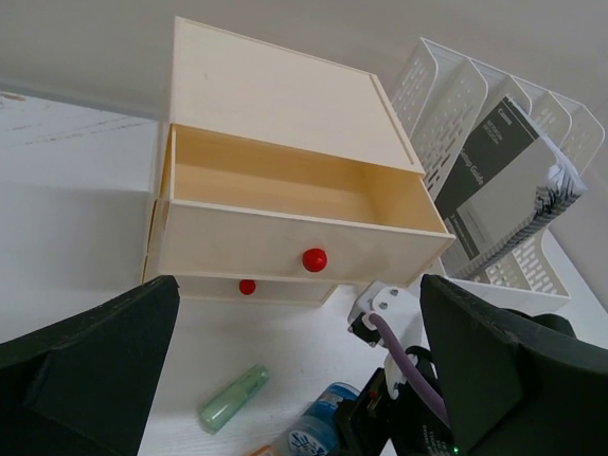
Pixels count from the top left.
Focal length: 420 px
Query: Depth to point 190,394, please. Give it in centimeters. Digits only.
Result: 41.0
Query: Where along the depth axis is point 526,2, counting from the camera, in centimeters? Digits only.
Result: 65.4
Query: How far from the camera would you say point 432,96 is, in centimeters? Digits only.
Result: 60.9
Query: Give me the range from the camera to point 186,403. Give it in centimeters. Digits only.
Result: 40.3
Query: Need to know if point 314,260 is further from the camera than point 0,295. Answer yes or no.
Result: no
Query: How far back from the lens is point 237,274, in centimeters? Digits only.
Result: 31.7
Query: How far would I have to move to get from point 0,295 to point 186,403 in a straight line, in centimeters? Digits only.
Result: 21.1
